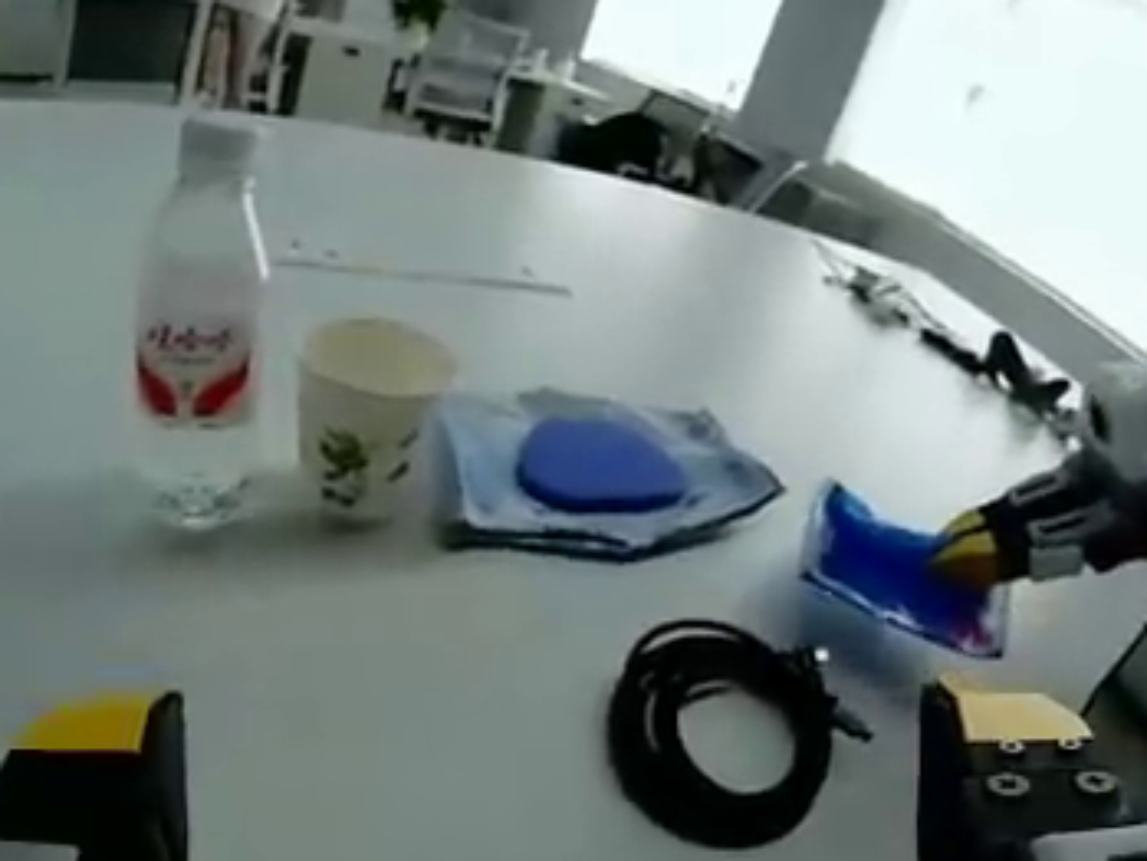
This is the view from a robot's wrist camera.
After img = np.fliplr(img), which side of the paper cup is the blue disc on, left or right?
left
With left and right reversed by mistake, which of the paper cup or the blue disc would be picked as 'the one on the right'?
the paper cup
